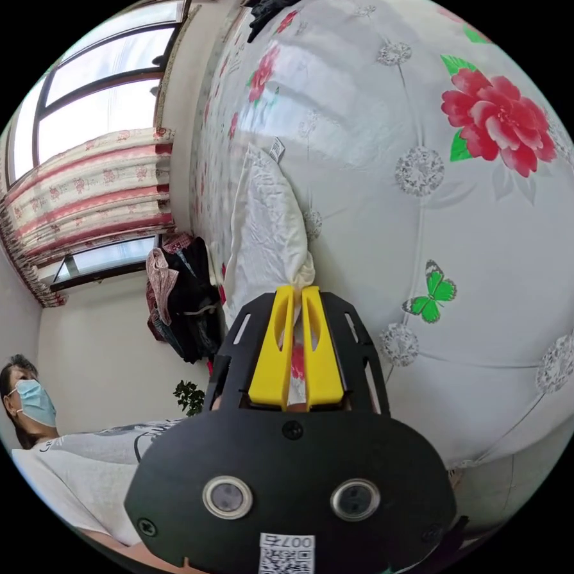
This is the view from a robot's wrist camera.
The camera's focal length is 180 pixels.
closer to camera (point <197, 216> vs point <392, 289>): Point <392, 289>
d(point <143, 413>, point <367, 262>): 2.39 m
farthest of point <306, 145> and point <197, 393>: Point <197, 393>
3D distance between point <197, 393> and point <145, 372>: 0.89 m
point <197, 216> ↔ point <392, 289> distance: 1.73 m
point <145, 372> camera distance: 1.50 m
